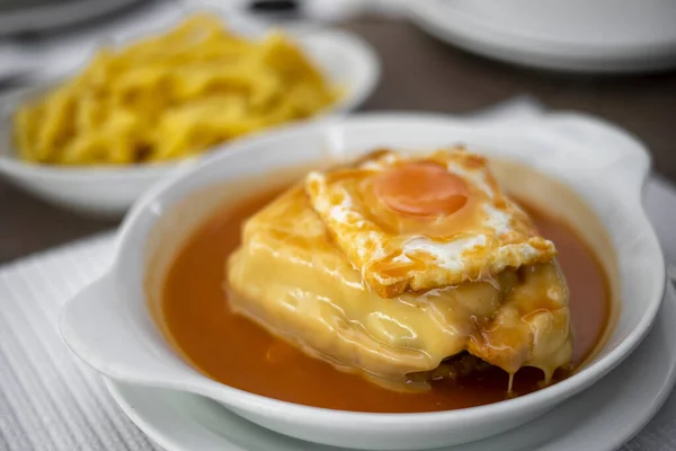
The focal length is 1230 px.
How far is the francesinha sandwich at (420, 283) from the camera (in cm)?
41.1
